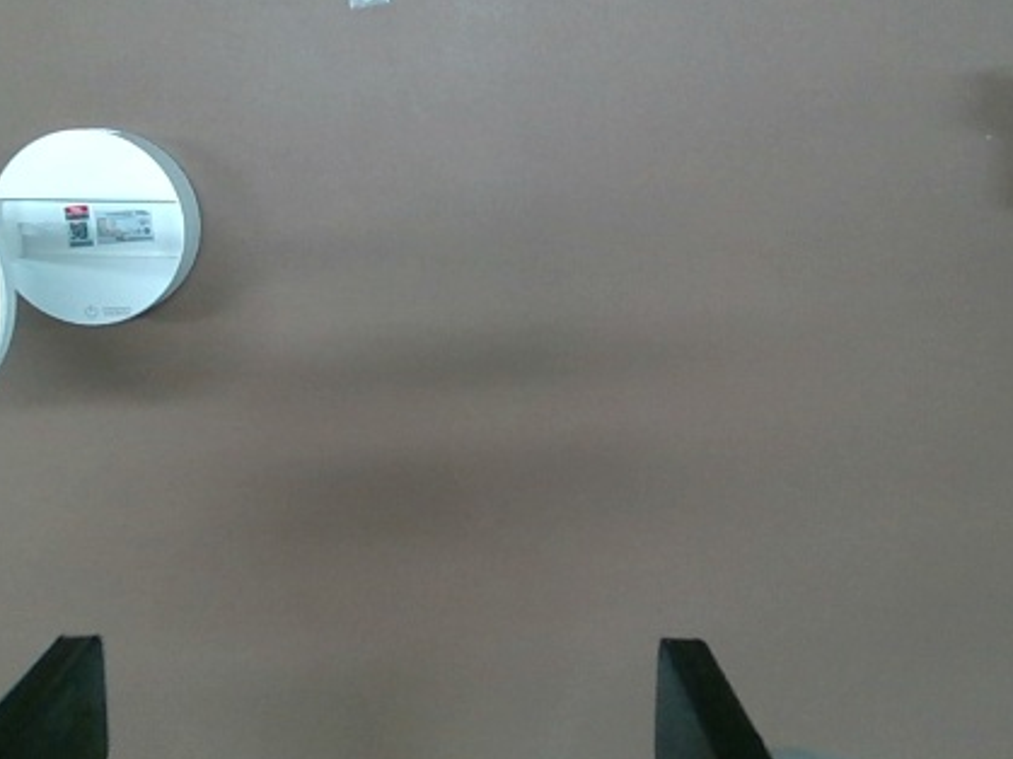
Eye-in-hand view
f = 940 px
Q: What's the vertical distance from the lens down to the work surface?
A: ~0.591 m
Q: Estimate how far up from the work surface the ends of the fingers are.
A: ~0.440 m
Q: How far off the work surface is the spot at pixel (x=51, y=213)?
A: ~0.029 m
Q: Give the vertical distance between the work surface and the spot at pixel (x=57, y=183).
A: ~0.030 m
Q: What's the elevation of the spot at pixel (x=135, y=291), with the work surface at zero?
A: ~0.031 m
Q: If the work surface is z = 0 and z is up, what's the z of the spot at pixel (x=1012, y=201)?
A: ~0.000 m
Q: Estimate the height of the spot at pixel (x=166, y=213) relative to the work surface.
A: ~0.025 m
